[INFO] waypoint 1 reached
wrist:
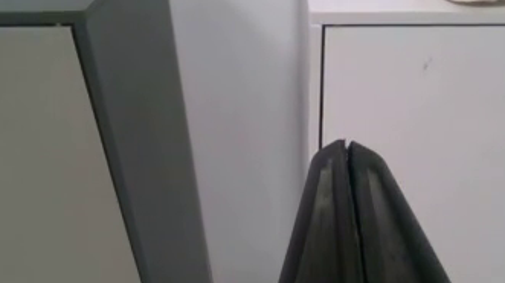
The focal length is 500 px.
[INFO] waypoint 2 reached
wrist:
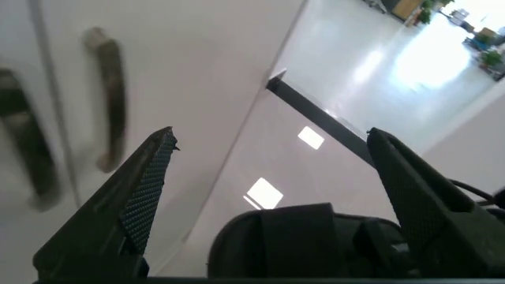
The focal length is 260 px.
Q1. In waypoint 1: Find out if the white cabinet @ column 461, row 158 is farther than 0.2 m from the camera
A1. yes

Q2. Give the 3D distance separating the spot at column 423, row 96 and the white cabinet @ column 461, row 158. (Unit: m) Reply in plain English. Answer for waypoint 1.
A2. The white cabinet @ column 461, row 158 lies at a distance from the spot at column 423, row 96 of about 0.08 m.

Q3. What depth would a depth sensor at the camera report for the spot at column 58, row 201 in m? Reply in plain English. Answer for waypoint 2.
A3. The spot at column 58, row 201 sits 0.15 m from the camera.

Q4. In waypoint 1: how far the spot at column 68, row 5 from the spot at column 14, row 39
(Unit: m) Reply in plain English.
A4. Going straight from the spot at column 68, row 5 to the spot at column 14, row 39 covers 0.05 m.

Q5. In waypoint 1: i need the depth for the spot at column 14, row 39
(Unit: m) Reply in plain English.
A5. The camera sees the spot at column 14, row 39 at a depth of 0.42 m.

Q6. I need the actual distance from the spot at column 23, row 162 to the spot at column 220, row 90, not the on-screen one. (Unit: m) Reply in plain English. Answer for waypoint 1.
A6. A string stretched from the spot at column 23, row 162 to the spot at column 220, row 90 would measure 0.31 m.

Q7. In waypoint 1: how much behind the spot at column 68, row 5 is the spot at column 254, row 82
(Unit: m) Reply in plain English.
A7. The front-to-back separation from the spot at column 68, row 5 back to the spot at column 254, row 82 is 0.28 m.

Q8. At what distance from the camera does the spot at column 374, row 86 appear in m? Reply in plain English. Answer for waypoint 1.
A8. The z-distance from the camera to the spot at column 374, row 86 is 0.42 m.

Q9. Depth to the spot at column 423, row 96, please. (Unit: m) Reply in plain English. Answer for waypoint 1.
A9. The depth of the spot at column 423, row 96 is 0.42 m.

